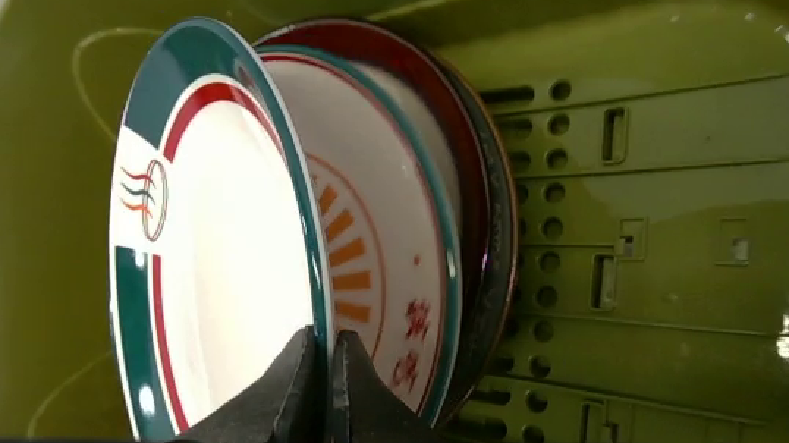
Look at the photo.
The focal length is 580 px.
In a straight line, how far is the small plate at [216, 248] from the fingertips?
12.1 centimeters
